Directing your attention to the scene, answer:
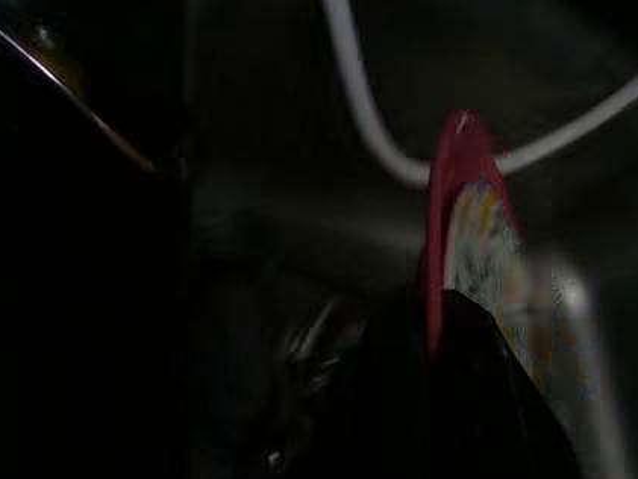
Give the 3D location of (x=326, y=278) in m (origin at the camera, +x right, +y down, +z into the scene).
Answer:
(0.006, 0.026, 0.433)

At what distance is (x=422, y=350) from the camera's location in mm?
84

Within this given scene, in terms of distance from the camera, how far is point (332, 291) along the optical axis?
43.2cm

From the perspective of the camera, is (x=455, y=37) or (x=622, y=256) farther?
(x=622, y=256)

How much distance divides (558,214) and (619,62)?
0.619 feet

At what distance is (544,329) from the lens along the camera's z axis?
1.897 ft

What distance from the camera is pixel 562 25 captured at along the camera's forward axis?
1.111 feet

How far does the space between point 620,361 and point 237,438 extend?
38.3cm

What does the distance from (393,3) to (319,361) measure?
21.8 cm

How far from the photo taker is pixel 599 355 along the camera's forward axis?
56.8cm

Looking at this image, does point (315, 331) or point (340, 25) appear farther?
point (315, 331)

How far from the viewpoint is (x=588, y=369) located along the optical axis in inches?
22.32

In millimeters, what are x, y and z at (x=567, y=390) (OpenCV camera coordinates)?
(229, 139, 563)

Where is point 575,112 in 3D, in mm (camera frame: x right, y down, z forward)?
(164, -81, 388)

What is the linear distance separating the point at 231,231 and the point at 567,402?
36.3 centimetres

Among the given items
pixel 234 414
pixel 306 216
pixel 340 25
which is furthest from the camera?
pixel 306 216

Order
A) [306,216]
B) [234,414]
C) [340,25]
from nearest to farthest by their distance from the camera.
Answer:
[340,25] < [234,414] < [306,216]

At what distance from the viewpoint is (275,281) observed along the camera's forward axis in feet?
1.321

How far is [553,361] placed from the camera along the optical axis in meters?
0.575

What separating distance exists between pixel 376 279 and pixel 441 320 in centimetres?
37.3

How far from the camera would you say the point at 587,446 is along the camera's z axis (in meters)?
0.548

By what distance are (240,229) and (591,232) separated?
1.081 feet
